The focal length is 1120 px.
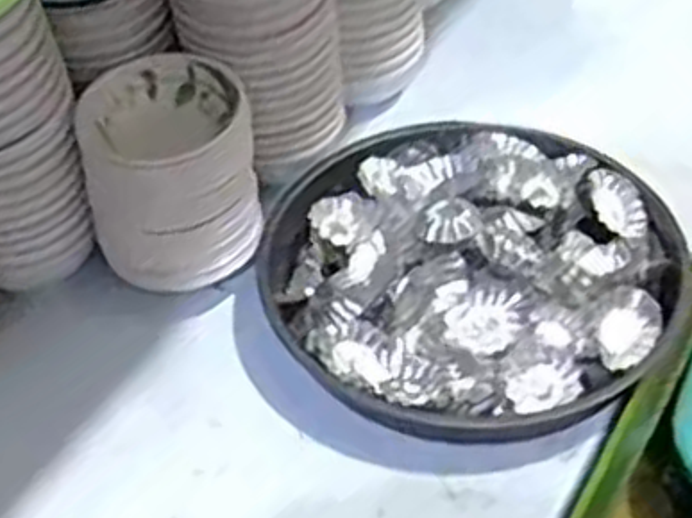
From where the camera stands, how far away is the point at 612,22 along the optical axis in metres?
0.894

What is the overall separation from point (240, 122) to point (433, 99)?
1.211ft

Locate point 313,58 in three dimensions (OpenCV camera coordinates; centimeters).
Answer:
(-1.9, -11.6, 64.2)

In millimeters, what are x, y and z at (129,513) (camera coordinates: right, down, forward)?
(-103, 120, 528)

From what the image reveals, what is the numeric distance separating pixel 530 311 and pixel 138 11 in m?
0.259

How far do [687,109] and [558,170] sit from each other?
346mm

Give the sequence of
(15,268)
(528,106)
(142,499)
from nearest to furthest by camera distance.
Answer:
(142,499)
(15,268)
(528,106)

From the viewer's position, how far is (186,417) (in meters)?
0.568

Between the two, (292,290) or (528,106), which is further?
(528,106)

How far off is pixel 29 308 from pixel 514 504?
0.274 metres

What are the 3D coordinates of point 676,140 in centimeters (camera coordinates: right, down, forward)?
(26.6, -9.7, 91.7)

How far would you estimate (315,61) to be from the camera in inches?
25.40

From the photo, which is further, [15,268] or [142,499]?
[15,268]

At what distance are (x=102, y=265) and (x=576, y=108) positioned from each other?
469 mm

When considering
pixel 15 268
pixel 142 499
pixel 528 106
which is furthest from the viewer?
pixel 528 106

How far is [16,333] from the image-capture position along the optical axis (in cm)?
59.6

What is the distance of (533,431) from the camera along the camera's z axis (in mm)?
529

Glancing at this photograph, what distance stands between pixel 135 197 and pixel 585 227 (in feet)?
0.783

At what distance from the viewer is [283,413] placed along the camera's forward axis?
557mm

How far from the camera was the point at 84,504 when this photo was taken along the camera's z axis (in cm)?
53.4

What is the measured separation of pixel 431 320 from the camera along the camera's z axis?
55.1 cm

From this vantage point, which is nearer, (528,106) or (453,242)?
(453,242)

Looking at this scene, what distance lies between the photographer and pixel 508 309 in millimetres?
551
